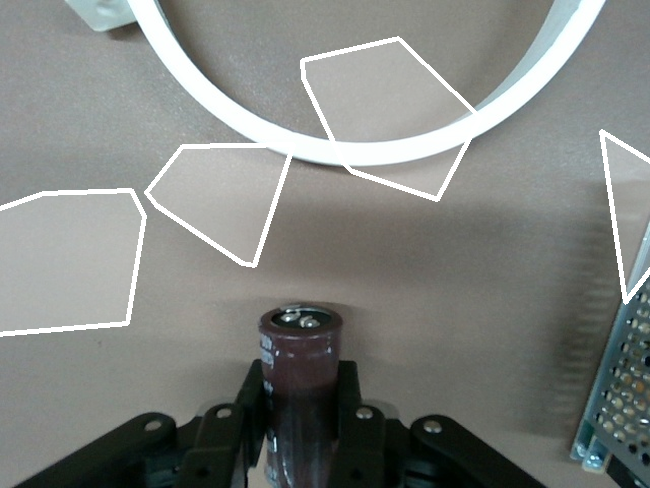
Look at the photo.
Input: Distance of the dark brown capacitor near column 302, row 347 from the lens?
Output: Maybe 12.3 cm.
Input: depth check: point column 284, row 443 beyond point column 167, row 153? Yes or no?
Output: no
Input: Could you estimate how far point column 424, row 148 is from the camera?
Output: Maybe 12.8 cm.
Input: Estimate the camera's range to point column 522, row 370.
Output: 16.7 cm from the camera.
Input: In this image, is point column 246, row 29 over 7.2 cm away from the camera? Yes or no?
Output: yes
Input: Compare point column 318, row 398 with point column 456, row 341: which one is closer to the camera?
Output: Looks like point column 318, row 398.
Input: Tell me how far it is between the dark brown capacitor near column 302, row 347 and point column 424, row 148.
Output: It's about 7.5 cm.
